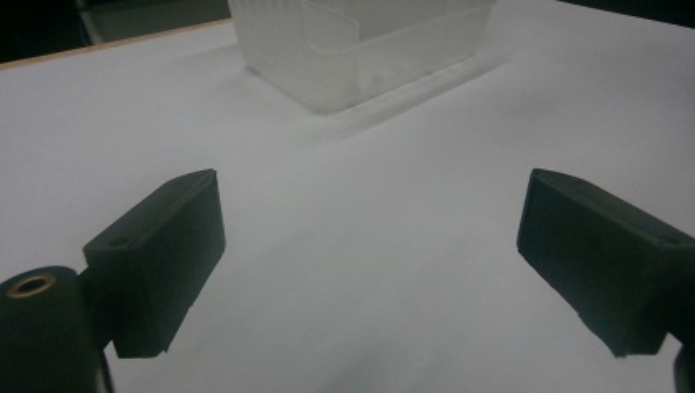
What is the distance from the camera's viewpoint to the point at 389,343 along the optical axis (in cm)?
14.7

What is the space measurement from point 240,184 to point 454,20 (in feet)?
0.80

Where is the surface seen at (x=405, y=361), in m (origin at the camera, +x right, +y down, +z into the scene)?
(0.023, 0.066, 0.142)

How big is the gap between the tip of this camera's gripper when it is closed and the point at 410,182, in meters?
0.12

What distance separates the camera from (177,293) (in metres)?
0.07

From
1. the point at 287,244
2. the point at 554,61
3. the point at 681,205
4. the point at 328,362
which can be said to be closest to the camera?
the point at 328,362

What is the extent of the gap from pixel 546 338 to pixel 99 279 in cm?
16.4

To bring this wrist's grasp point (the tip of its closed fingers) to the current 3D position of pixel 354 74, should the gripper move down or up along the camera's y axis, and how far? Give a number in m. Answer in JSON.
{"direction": "up", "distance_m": 0.089}

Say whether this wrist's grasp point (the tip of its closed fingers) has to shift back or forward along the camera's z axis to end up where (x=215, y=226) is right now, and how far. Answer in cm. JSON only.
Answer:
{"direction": "back", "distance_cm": 1.8}

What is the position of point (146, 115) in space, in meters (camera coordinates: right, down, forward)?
(-0.157, -0.064, 0.277)

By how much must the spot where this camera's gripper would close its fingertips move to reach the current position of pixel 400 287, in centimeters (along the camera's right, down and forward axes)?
(2.0, 4.7, 6.0)

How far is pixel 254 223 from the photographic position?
0.638 feet

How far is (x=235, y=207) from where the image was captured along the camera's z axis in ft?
0.67

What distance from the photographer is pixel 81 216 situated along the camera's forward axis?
19.2 centimetres

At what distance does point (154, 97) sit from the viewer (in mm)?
300

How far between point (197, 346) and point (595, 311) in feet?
0.45

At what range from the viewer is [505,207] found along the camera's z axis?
213mm

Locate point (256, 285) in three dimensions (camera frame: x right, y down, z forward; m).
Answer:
(-0.042, 0.041, 0.165)

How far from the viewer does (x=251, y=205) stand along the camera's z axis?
20.5 centimetres

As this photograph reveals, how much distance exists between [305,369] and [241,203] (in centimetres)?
10.3

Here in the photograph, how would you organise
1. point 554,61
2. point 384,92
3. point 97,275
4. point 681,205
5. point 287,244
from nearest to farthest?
point 97,275 < point 287,244 < point 681,205 < point 384,92 < point 554,61

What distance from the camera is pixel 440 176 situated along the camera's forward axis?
0.23 m

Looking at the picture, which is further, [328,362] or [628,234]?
[328,362]

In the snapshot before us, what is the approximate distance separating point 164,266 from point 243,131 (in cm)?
20.9

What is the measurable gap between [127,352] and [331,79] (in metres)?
0.24

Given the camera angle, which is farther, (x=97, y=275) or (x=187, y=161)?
(x=187, y=161)

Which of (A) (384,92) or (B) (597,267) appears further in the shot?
(A) (384,92)
